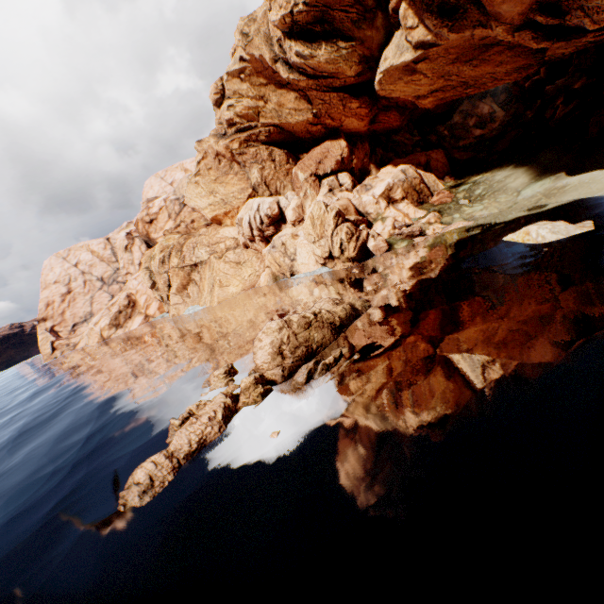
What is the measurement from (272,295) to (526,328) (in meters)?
29.5

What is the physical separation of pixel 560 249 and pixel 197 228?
216 ft

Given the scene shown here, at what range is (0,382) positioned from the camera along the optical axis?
7731 centimetres

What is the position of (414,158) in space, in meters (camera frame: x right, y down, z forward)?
(16.33, -20.83, 43.72)

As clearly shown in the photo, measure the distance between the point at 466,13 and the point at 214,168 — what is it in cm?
4573

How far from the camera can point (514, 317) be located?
12.7m

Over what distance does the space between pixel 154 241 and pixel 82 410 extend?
60.3 metres

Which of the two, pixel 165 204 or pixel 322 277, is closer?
pixel 322 277

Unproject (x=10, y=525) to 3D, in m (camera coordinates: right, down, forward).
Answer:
(-13.05, 10.01, 13.54)

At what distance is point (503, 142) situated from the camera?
42.7m

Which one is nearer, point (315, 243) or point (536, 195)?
point (536, 195)

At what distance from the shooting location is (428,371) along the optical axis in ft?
38.6

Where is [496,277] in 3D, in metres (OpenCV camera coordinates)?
(10.95, -1.35, 16.97)

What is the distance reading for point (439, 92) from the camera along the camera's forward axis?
33062 millimetres

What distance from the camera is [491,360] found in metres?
10.9

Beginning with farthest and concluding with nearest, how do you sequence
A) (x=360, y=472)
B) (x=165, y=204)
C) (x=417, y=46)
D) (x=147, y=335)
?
(x=165, y=204) → (x=147, y=335) → (x=417, y=46) → (x=360, y=472)

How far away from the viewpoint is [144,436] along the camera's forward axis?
648 inches

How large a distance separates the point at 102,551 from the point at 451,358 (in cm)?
1398

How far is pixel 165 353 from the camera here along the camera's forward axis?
1291 inches

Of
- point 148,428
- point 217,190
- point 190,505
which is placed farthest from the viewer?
point 217,190

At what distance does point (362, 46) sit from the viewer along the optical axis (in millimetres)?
30250

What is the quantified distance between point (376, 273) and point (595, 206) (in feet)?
52.3

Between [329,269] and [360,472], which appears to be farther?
[329,269]
